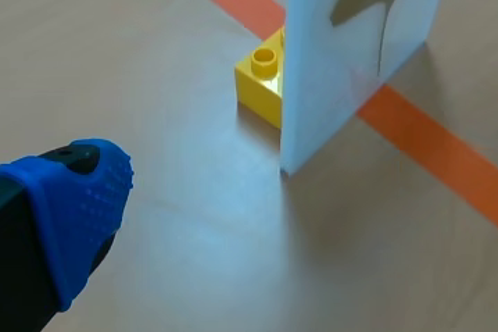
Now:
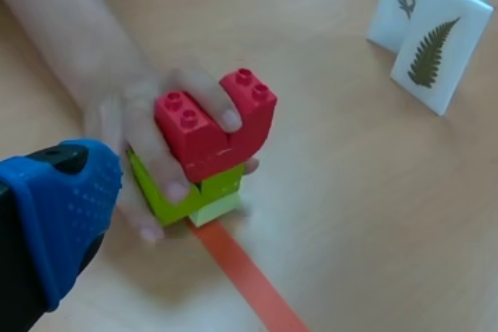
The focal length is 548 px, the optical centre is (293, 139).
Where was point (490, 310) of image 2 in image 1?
out of view
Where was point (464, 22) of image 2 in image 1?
out of view
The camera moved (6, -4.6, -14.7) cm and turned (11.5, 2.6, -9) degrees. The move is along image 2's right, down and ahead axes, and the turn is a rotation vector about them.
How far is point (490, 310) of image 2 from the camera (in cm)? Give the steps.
In image 1: out of view, so can't triangulate
Depth ≈ 35.8 cm
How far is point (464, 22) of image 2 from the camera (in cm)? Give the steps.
In image 1: out of view, so can't triangulate
Depth ≈ 44.2 cm
